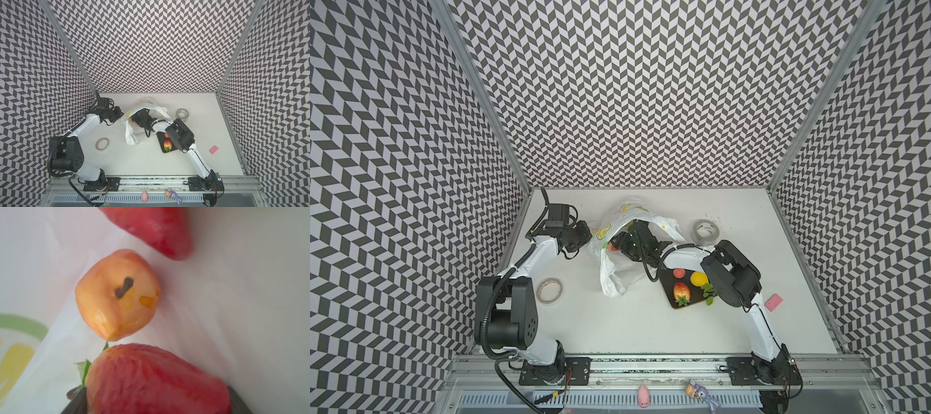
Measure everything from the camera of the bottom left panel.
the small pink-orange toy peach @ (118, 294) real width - 5.3 centimeters
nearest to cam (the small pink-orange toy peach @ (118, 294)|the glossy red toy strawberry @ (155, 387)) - the glossy red toy strawberry
